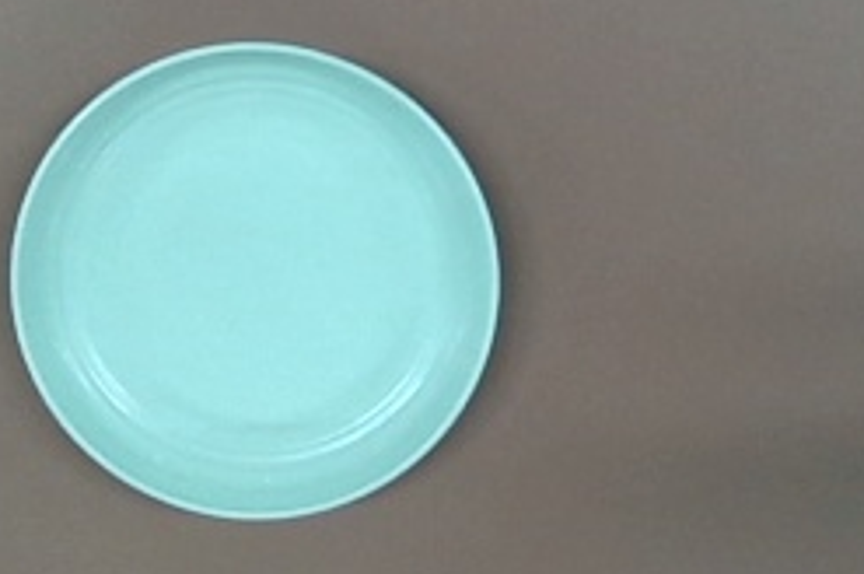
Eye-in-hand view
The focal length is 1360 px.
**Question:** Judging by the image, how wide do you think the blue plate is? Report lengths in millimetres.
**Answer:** About 198 mm

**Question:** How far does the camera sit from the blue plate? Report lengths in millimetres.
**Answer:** About 569 mm

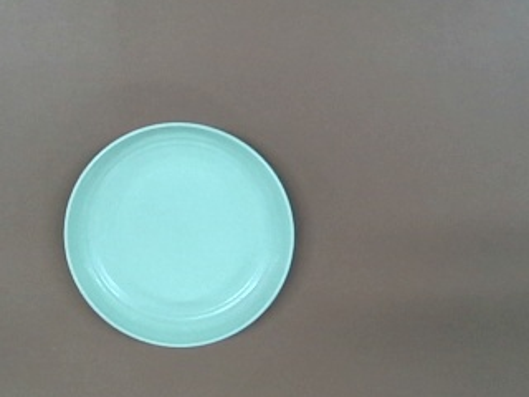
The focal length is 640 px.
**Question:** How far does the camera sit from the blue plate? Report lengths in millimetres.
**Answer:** About 572 mm

